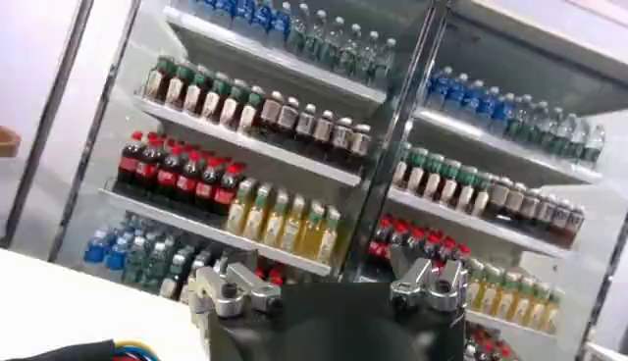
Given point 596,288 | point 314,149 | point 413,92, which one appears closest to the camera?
point 413,92

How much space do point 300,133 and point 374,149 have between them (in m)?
0.282

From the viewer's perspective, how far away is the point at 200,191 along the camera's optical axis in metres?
1.185

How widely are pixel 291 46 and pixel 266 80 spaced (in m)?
0.289

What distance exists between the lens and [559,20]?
1.344 m

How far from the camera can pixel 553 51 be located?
45.49 inches

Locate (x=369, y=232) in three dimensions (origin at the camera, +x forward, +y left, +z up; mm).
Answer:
(1139, -180, -158)

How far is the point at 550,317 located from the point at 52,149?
2494 millimetres

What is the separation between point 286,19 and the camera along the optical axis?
1.207m

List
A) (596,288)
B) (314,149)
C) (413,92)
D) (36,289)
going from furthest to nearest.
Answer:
1. (596,288)
2. (314,149)
3. (413,92)
4. (36,289)

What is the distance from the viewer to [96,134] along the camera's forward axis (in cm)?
105.8

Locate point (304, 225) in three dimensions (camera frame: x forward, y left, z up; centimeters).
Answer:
(123.9, 5.0, -14.5)

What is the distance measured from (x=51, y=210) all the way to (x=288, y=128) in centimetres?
141.8

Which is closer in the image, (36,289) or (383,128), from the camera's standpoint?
(36,289)

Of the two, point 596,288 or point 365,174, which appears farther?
point 596,288

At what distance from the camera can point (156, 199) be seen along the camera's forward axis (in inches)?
47.08

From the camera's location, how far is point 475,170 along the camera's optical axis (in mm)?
1286

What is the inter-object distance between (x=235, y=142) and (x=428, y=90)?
775mm

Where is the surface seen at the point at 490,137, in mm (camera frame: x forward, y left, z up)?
(1284, -685, 194)

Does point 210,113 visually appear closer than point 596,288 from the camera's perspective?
Yes

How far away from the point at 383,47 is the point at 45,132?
1733 millimetres

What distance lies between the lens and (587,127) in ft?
4.331

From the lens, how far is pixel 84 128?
66.27 inches
